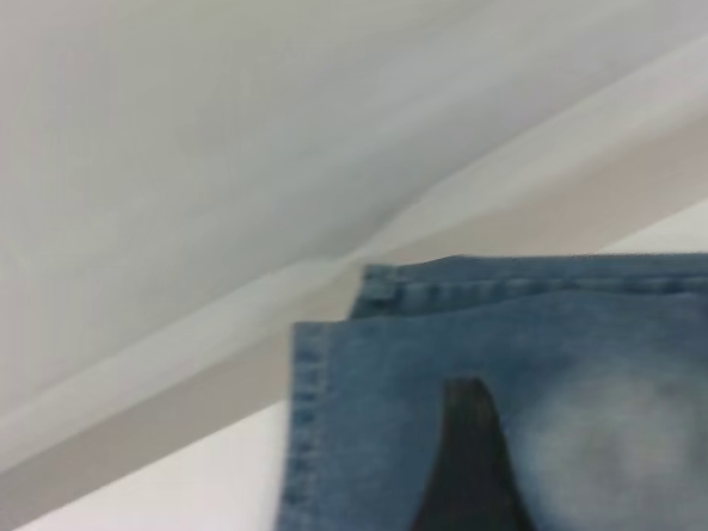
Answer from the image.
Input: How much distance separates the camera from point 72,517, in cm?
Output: About 43.1 cm.
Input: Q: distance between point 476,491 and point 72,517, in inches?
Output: Around 15.9 in, point to point.
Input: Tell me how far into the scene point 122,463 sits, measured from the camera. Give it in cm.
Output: Roughly 44.4 cm from the viewpoint.
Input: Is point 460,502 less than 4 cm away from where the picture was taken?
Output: no
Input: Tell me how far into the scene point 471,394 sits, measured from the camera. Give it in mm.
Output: About 123 mm from the camera.
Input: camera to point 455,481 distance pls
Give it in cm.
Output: Looks like 9.3 cm.
